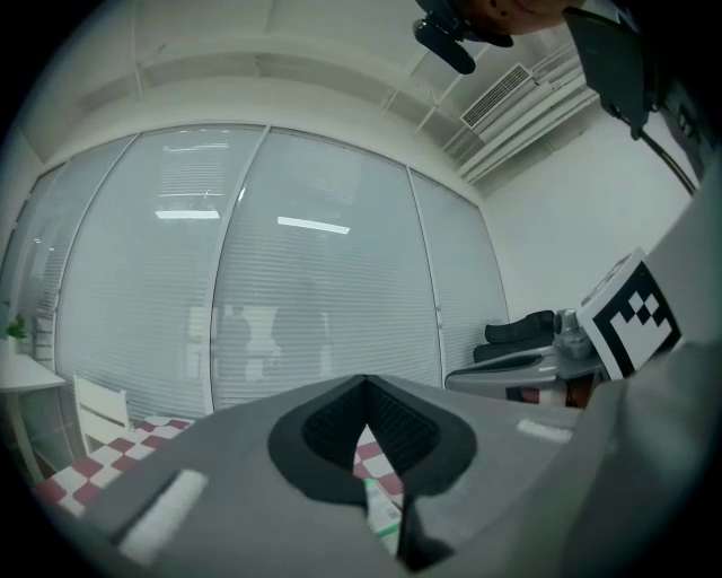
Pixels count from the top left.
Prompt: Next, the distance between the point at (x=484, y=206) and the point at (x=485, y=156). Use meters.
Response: Roughly 0.610 meters.

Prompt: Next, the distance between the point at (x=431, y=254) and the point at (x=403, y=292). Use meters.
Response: Roughly 0.368 meters.

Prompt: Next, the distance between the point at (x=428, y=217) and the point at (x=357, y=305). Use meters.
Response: Roughly 0.845 meters.

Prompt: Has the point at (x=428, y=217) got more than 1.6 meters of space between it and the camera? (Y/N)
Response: N.

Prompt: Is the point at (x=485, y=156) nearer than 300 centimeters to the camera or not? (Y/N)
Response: Y.

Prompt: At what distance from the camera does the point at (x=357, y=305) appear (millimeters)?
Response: Roughly 723 millimeters.

